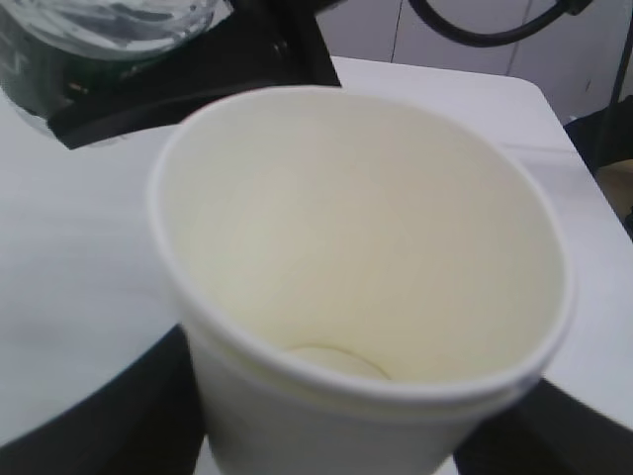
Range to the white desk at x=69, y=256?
27.0 cm.
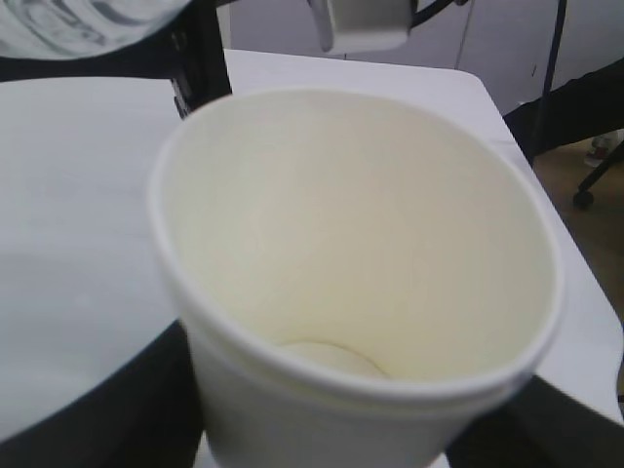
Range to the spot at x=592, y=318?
26.8 cm.
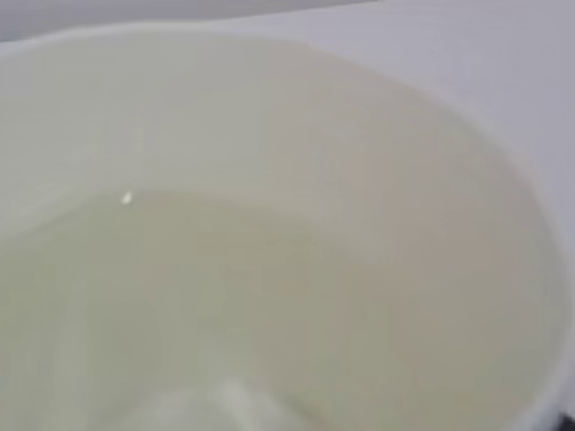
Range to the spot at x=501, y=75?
29.6 cm.
